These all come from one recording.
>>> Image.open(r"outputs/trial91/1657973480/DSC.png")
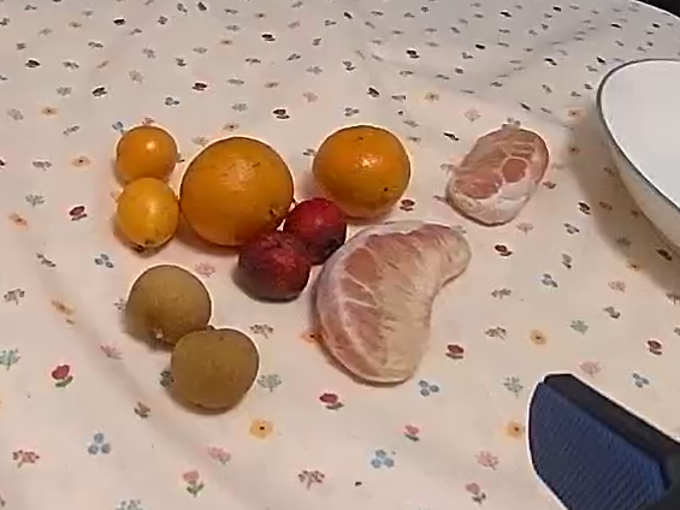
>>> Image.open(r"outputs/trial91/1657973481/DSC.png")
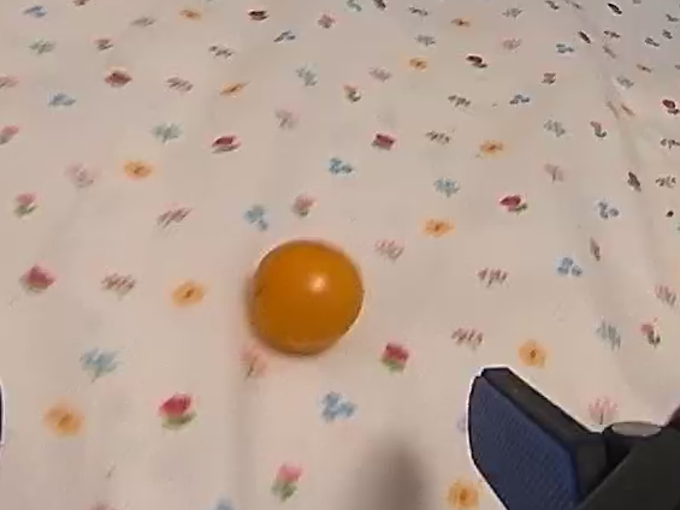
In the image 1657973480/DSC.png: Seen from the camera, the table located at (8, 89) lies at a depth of 418 millimeters.
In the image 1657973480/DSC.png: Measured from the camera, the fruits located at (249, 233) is 338 millimeters away.
